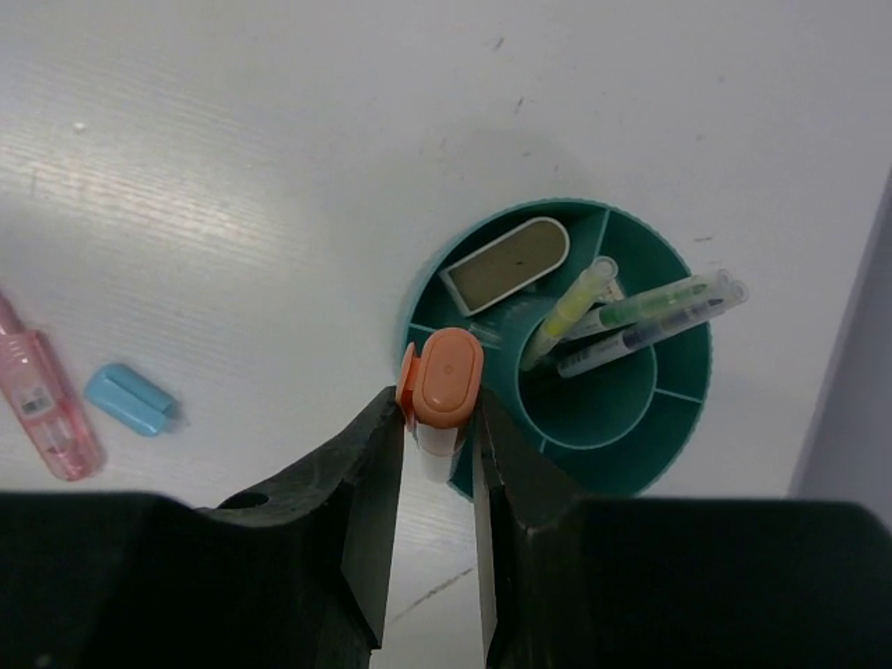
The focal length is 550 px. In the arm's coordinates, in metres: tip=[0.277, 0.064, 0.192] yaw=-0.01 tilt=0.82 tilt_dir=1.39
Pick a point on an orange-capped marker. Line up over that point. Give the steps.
Orange-capped marker: at (438, 386)
Going straight down, the gripper lands at: (436, 400)
Error right in the picture ≈ -0.003 m
Error up in the picture ≈ 0.008 m
Picture right, in the arm's axes = (cos(yaw), sin(yaw)) = (cos(-0.01), sin(-0.01)) = (1.000, -0.010)
Picture up, in the arm's axes = (-sin(yaw), cos(yaw)) = (0.010, 1.000)
Move = error right · picture right + error up · picture up = -0.003 · (1.000, -0.010) + 0.008 · (0.010, 1.000) = (-0.003, 0.008) m
Goal = tip + move = (0.277, 0.064) + (-0.003, 0.008) = (0.274, 0.072) m
Length of the move = √((-0.003)² + 0.008²) = 0.009 m
Lined up to begin with (within 0.02 m)? 0.009 < 0.02, so yes
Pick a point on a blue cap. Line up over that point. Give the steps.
Blue cap: at (119, 390)
Going straight down, the gripper lands at: (436, 400)
Error right in the picture ≈ -0.149 m
Error up in the picture ≈ -0.022 m
Picture right, in the arm's axes = (cos(yaw), sin(yaw)) = (cos(-0.01), sin(-0.01)) = (1.000, -0.010)
Picture up, in the arm's axes = (-sin(yaw), cos(yaw)) = (0.010, 1.000)
Move = error right · picture right + error up · picture up = -0.149 · (1.000, -0.010) + (-0.022) · (0.010, 1.000) = (-0.149, -0.021) m
Goal = tip + move = (0.277, 0.064) + (-0.149, -0.021) = (0.128, 0.043) m
Length of the move = √((-0.149)² + (-0.021)²) = 0.150 m
Lined up to begin with (within 0.02 m)? 0.150 ≥ 0.02, so no
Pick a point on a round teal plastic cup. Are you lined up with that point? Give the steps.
Round teal plastic cup: at (615, 424)
Going straight down, the gripper lands at: (436, 400)
Error right in the picture ≈ 0.085 m
Error up in the picture ≈ -0.026 m
Picture right, in the arm's axes = (cos(yaw), sin(yaw)) = (cos(-0.01), sin(-0.01)) = (1.000, -0.010)
Picture up, in the arm's axes = (-sin(yaw), cos(yaw)) = (0.010, 1.000)
Move = error right · picture right + error up · picture up = 0.085 · (1.000, -0.010) + (-0.026) · (0.010, 1.000) = (0.085, -0.027) m
Goal = tip + move = (0.277, 0.064) + (0.085, -0.027) = (0.362, 0.037) m
Length of the move = √(0.085² + (-0.027)²) = 0.089 m
Lined up (within 0.02 m)? 0.089 ≥ 0.02, so no
